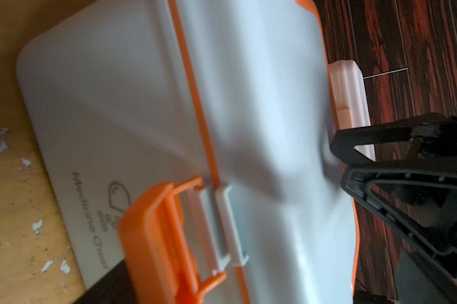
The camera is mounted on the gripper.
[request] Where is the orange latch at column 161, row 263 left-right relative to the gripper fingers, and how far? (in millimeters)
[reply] To be in line with the orange latch at column 161, row 263, the fingertips should slide 28 millimeters to the left.
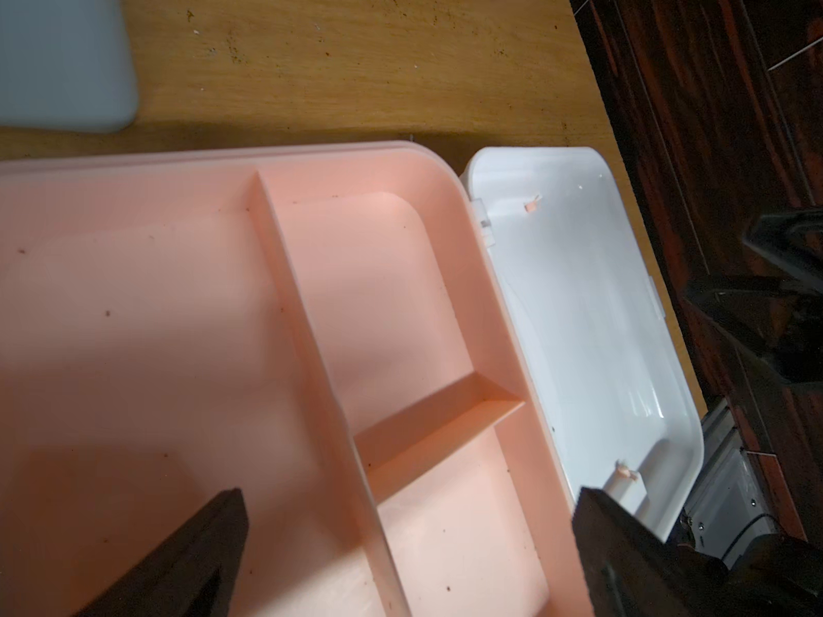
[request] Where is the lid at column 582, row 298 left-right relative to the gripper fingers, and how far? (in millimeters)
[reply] To be in line with the lid at column 582, row 298, the fingertips should slide 120 millimeters to the right.
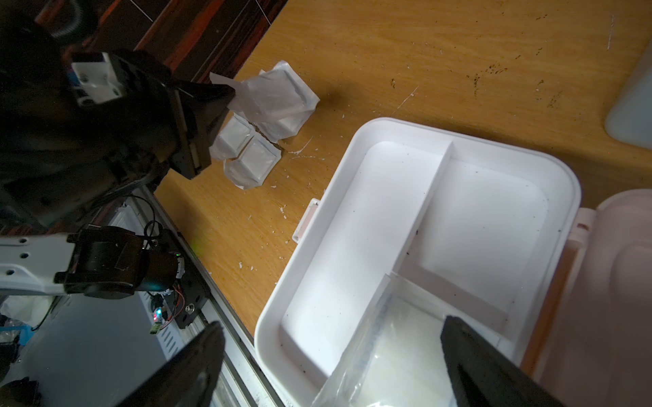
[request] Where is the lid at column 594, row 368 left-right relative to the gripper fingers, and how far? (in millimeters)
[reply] To be in line with the lid at column 594, row 368, the fingertips should slide 146 millimeters to the right.
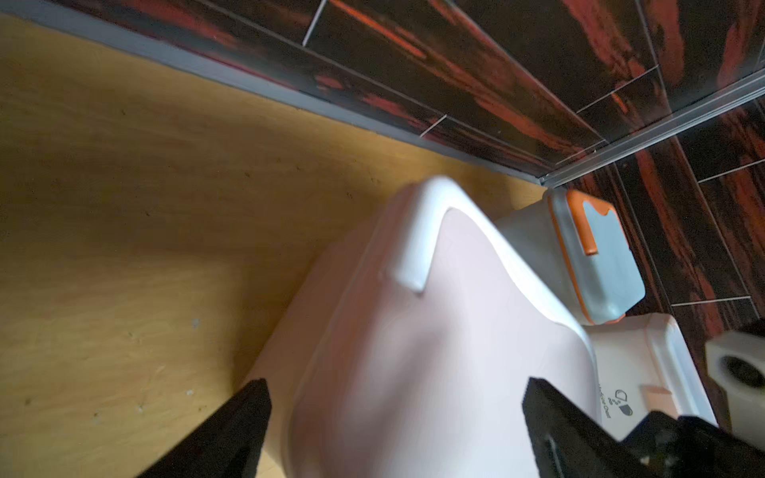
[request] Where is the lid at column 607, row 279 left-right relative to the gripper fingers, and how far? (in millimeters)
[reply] To be in line with the lid at column 607, row 279, the fingertips should slide 250 millimeters to the right.
